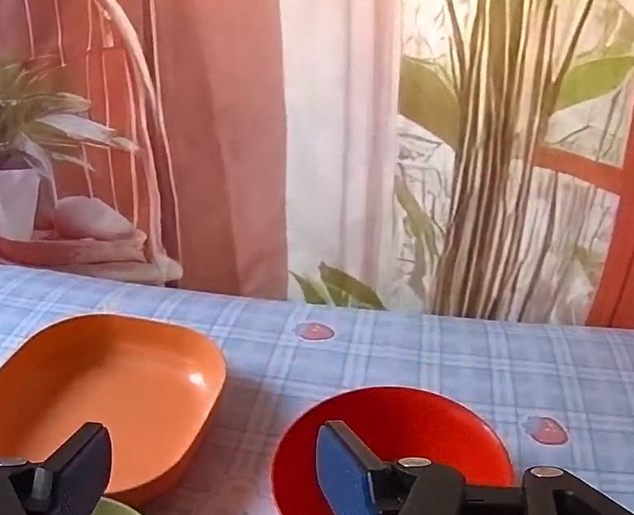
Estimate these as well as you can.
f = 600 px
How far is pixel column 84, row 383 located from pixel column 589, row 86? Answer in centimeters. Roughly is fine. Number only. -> 43
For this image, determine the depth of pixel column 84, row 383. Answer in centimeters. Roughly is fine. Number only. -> 38
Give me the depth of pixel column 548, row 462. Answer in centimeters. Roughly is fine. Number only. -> 33
